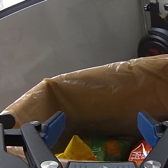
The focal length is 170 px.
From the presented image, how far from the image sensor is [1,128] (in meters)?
0.085

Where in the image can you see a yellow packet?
[77,150]

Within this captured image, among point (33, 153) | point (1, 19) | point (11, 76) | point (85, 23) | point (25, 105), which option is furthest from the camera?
point (85, 23)

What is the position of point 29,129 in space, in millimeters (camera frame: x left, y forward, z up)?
(29, 89, -24)

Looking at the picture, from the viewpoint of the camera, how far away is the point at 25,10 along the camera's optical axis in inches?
41.63

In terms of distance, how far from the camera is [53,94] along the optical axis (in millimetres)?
391

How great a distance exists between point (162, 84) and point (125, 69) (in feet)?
0.229

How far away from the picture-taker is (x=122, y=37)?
1399 millimetres

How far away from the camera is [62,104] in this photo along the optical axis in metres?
0.394

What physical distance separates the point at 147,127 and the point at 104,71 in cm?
23.1

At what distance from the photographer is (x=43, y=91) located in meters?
0.374

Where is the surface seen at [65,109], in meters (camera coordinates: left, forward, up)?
(0.042, 0.394, -0.057)

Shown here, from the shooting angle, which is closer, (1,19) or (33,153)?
(33,153)

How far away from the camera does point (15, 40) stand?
3.561 feet

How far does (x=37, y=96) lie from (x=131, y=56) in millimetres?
1254

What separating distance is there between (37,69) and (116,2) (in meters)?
0.823

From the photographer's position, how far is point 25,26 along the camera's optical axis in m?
1.086

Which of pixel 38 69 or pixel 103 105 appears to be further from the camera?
pixel 38 69
